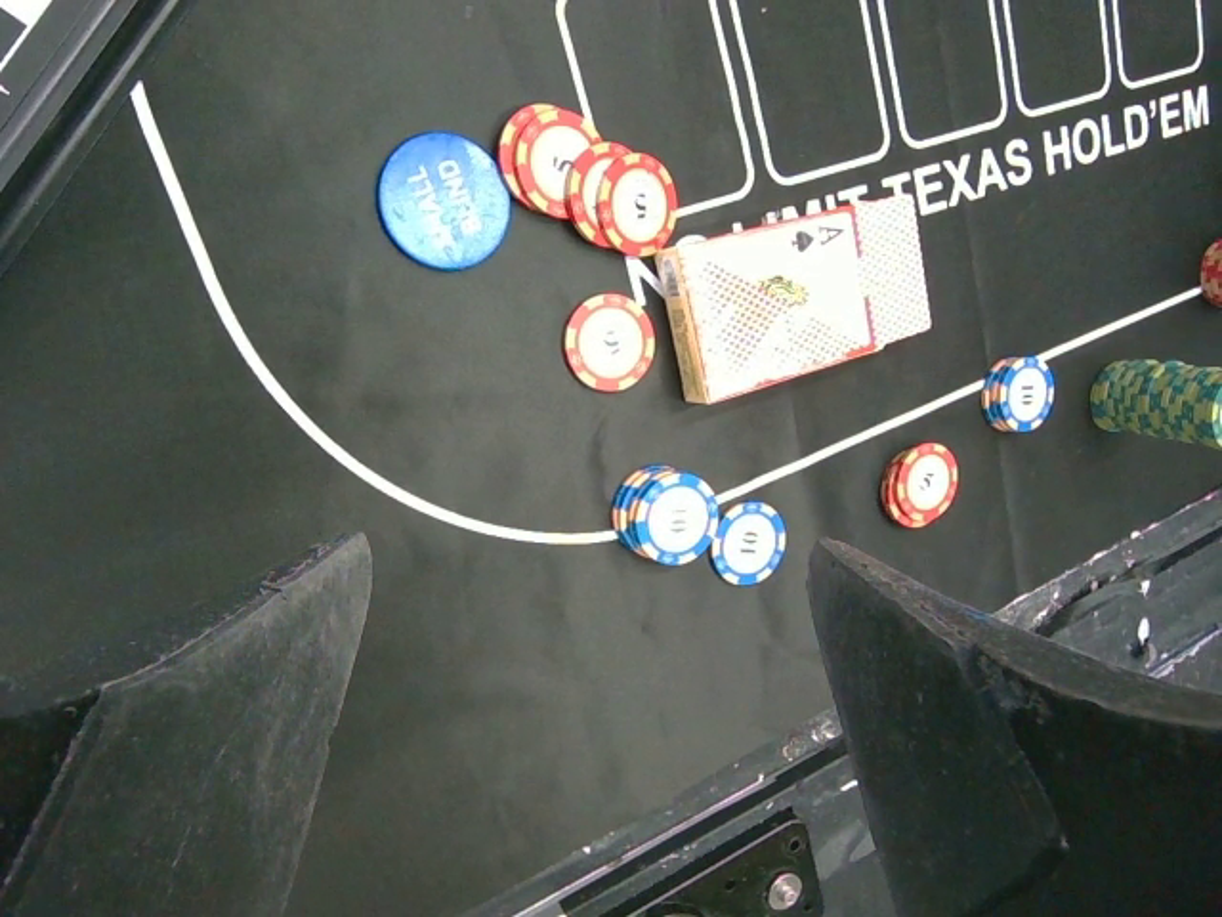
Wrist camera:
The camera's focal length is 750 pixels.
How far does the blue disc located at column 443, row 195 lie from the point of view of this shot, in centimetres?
27.6

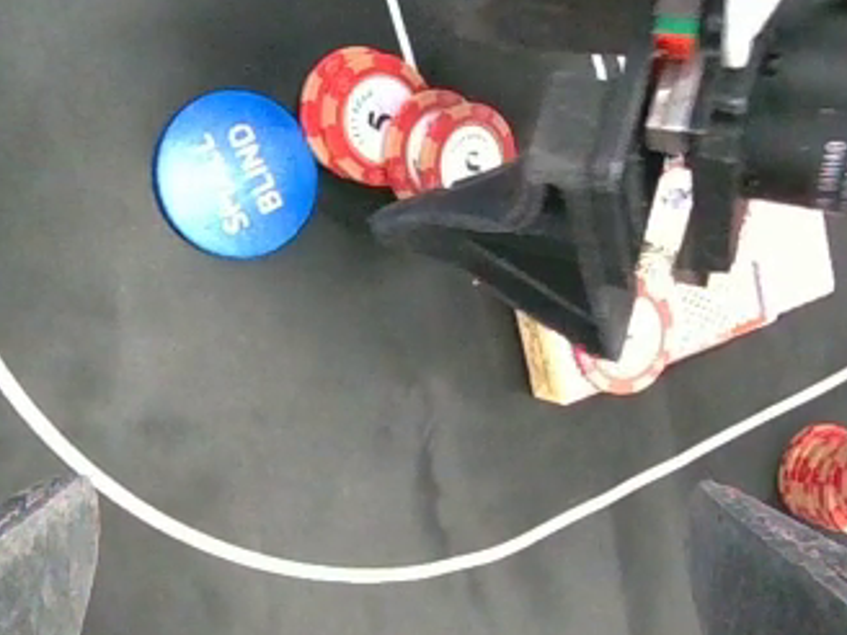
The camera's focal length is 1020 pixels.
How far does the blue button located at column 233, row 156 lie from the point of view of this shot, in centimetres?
30.0

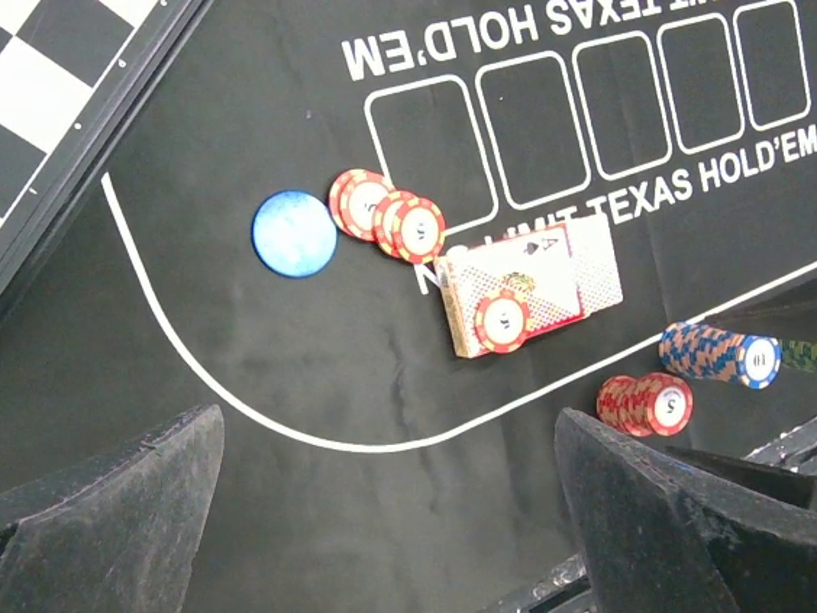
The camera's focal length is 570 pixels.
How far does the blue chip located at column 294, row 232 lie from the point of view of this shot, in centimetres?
32.8

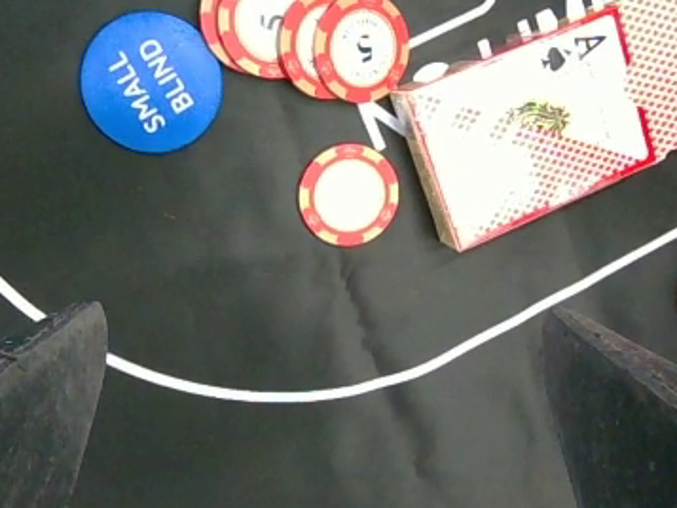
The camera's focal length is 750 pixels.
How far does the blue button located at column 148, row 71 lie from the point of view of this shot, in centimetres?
26.1

